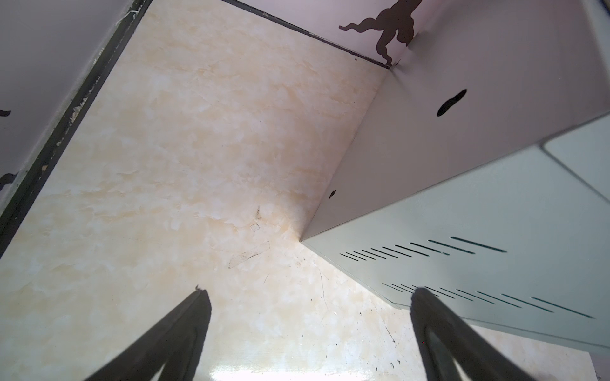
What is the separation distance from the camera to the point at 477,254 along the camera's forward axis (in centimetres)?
15.0

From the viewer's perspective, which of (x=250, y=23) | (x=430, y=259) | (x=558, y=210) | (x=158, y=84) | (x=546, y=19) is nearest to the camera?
(x=558, y=210)

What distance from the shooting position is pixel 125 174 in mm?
323

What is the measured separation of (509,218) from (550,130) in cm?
5.1

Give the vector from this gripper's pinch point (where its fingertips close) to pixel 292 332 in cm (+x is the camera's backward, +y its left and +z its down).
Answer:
(-22.9, 2.4, 16.4)

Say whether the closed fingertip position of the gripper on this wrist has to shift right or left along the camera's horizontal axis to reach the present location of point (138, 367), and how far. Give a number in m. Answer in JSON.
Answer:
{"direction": "left", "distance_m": 0.046}

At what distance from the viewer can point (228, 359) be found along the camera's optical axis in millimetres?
290

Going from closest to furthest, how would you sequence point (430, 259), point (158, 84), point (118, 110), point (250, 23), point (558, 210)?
point (558, 210) → point (430, 259) → point (118, 110) → point (158, 84) → point (250, 23)

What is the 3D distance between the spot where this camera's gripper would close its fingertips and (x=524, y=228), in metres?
0.119

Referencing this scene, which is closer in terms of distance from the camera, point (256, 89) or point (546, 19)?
point (546, 19)

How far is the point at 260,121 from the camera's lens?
0.427 metres

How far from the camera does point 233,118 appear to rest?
410mm

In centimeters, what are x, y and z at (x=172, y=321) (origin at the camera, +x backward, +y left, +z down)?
(-7.2, 4.6, 4.4)

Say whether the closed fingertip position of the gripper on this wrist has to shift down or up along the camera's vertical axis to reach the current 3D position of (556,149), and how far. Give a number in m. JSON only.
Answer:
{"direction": "up", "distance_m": 0.062}

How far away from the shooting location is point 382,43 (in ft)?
1.975

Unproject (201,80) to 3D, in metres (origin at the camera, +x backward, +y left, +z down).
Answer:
(-0.414, 0.209, -0.183)

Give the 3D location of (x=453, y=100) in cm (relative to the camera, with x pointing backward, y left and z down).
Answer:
(-16.0, -10.8, -5.6)

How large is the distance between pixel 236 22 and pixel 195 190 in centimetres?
38.4

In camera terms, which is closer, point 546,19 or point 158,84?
point 546,19

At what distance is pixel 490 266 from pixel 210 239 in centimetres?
33.4

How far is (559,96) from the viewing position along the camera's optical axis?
0.083 m

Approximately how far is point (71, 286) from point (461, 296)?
1.482ft

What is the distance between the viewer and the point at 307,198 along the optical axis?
40.4cm

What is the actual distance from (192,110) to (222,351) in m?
0.365

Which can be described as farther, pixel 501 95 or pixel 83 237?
pixel 83 237

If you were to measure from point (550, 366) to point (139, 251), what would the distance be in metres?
0.808

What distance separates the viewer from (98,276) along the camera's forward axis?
27.7 centimetres
